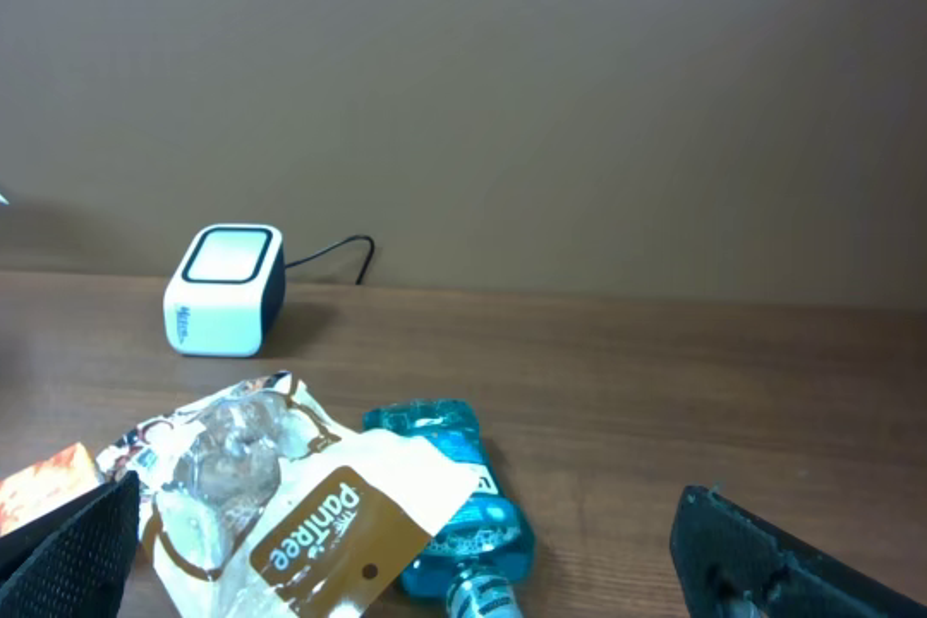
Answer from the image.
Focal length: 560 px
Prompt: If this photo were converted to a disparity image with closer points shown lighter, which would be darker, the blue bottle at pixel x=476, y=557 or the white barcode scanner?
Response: the white barcode scanner

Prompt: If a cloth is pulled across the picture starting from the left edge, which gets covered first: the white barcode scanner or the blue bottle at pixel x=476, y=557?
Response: the white barcode scanner

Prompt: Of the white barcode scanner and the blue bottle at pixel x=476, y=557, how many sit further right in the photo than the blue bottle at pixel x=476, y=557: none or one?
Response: none

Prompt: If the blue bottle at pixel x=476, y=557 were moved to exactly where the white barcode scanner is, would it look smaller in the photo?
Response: yes

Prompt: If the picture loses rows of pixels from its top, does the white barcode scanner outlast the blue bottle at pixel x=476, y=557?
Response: no

